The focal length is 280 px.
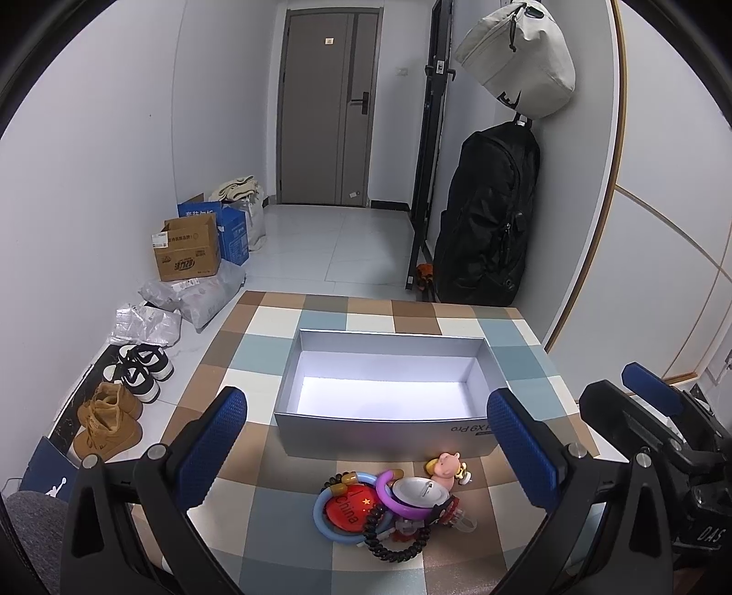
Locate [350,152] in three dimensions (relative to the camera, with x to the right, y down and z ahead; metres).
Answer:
(-0.127, -1.410, 2.202)

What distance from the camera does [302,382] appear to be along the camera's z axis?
0.895ft

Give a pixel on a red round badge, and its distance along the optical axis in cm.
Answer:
(344, 506), 16.8 cm

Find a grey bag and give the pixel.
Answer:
(517, 60)

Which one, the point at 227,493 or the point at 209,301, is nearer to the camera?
the point at 227,493

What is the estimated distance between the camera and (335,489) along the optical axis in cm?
17.3

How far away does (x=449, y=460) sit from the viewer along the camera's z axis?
19.6 centimetres

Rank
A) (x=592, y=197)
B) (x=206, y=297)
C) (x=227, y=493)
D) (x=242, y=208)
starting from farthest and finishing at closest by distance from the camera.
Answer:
(x=242, y=208) → (x=206, y=297) → (x=592, y=197) → (x=227, y=493)

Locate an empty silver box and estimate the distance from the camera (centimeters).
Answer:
(384, 435), 19.0 centimeters

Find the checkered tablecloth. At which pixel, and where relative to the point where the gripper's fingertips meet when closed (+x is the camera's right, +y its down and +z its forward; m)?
(256, 347), offset (-0.129, 0.007, 0.187)

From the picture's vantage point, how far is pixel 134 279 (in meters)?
0.843

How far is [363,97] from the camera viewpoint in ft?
6.231

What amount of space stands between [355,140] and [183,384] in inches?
89.50

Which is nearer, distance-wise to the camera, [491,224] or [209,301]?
[491,224]

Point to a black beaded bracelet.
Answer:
[393, 546]

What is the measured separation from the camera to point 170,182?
97.3 cm

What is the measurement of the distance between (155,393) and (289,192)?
223.2 centimetres

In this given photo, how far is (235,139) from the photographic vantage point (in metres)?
1.516

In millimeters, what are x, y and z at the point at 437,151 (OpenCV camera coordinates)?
(395, -876, 1322)

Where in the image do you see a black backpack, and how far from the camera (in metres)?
(484, 219), 0.502 metres

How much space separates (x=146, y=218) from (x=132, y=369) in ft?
2.081

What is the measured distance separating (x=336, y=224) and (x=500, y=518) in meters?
2.062

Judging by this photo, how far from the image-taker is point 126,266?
2.586ft
